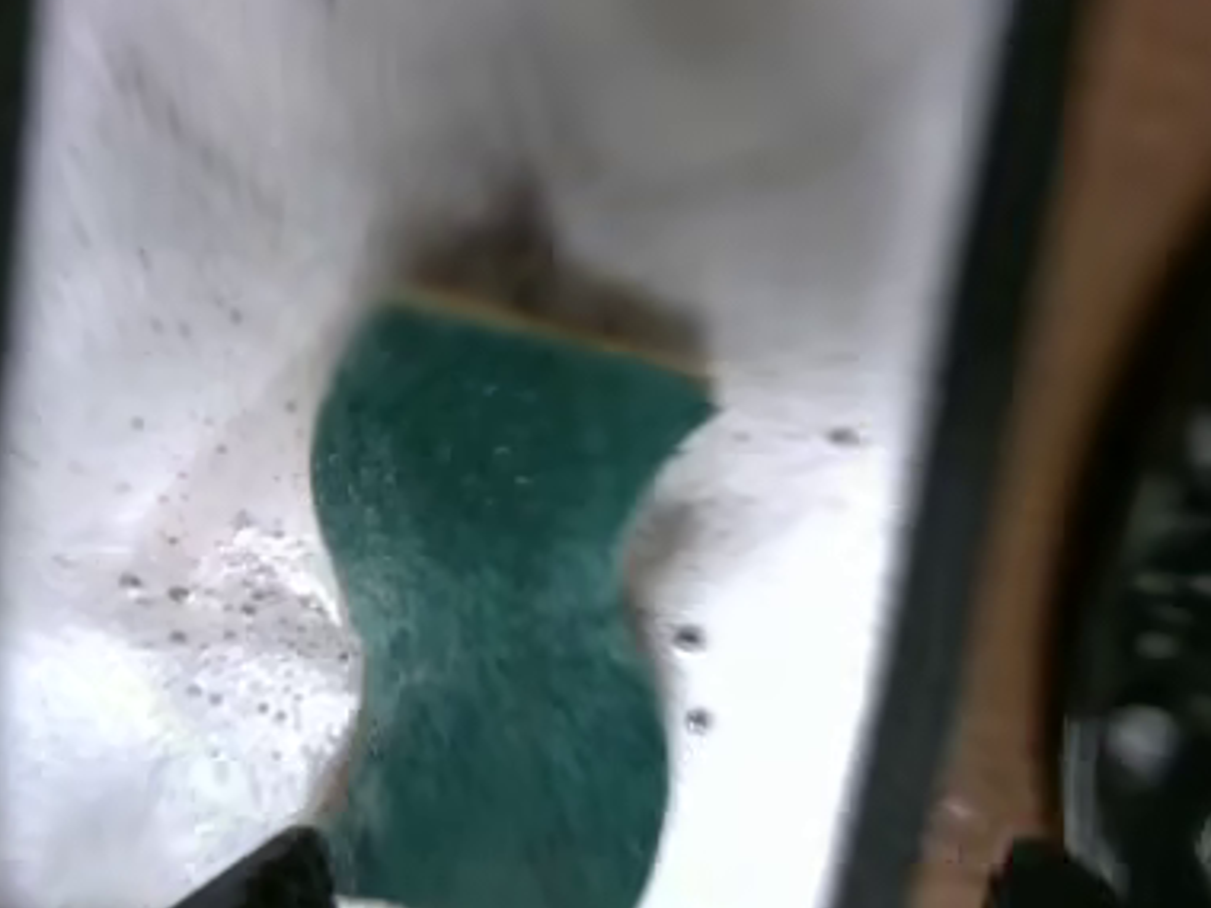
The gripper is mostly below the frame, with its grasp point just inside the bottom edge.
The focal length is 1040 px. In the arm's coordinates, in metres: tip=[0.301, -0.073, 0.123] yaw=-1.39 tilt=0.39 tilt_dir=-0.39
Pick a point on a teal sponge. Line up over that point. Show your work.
Teal sponge: pixel (512, 596)
Going straight down, the gripper lands at: (538, 629)
Error right in the picture ≈ -0.004 m
Error up in the picture ≈ 0.006 m
Picture right, in the arm's axes = (cos(yaw), sin(yaw)) = (cos(-1.39), sin(-1.39)) = (0.180, -0.984)
Picture up, in the arm's axes = (-sin(yaw), cos(yaw)) = (0.984, 0.180)
Move = error right * picture right + error up * picture up = -0.004 * (0.180, -0.984) + 0.006 * (0.984, 0.180) = (0.005, 0.005) m
Target = tip + move = (0.301, -0.073) + (0.005, 0.005) = (0.306, -0.068) m
Distance to move = sqrt(0.005^2 + 0.005^2) = 0.007 m
Lined up already (within 0.02 m)? 0.007 < 0.02, so yes
